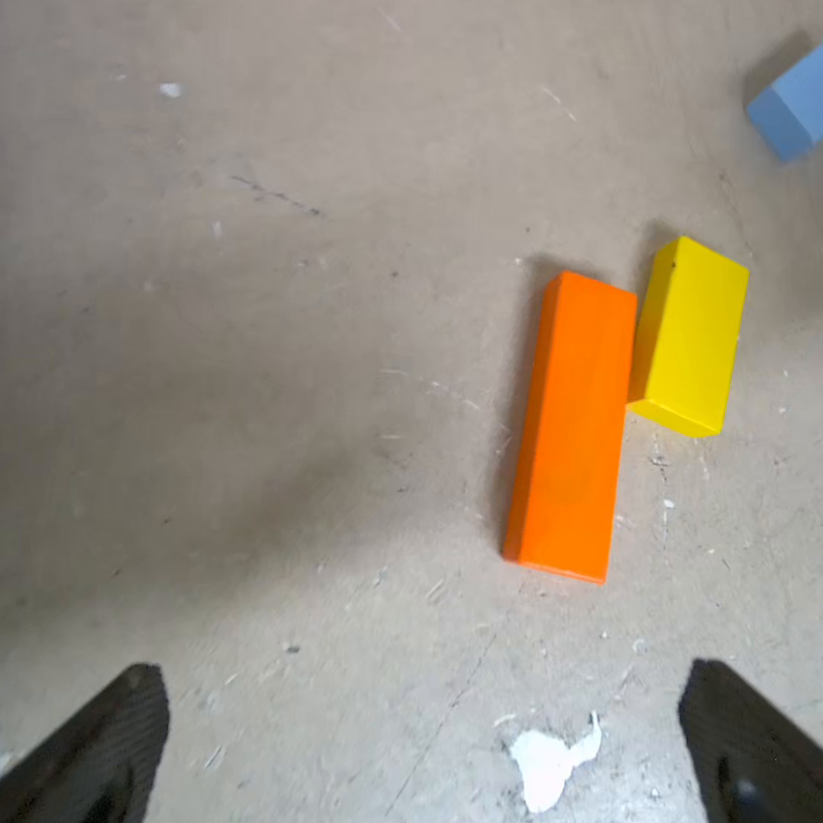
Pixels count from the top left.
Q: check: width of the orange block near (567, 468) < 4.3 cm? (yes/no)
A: Yes
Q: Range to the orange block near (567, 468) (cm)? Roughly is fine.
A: I'd say 17 cm.
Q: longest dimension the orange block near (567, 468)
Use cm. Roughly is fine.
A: Probably 9 cm.
